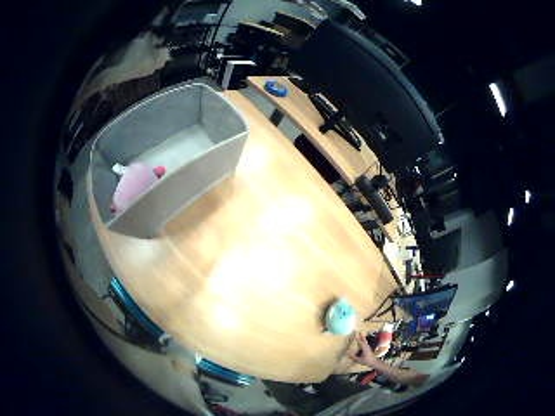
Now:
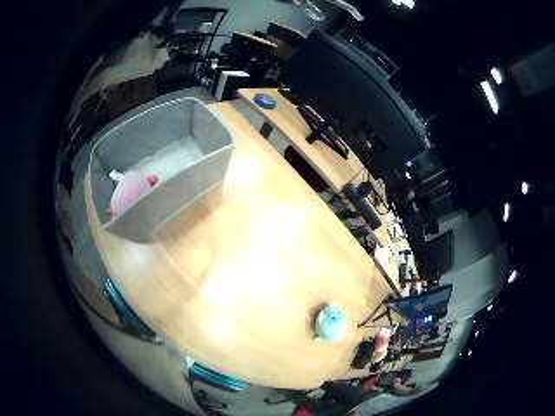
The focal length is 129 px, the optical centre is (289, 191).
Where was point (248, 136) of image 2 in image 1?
[260, 124]
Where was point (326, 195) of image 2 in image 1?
[338, 186]
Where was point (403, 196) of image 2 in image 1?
[411, 191]
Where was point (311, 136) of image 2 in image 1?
[323, 125]
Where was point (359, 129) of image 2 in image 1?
[374, 119]
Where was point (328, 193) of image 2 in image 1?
[340, 184]
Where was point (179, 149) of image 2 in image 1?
[187, 139]
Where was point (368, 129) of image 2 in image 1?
[382, 120]
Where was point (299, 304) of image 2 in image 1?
[308, 297]
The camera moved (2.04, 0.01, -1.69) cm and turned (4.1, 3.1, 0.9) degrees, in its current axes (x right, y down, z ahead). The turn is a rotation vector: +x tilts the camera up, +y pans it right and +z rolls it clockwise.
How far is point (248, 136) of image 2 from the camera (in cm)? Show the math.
In image 1: (260, 124)
Lens distortion: too large to triangulate
Depth ≈ 52.6 cm
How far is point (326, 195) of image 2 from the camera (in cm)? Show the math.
In image 1: (338, 186)
Lens distortion: small
Corrected for the turn = (338, 186) rotated by (-4.1, -3.1, -0.9) degrees = (330, 195)
Parallax in x = 330 - 326 = 4 px, too small to triangulate
Depth ≈ 180.4 cm
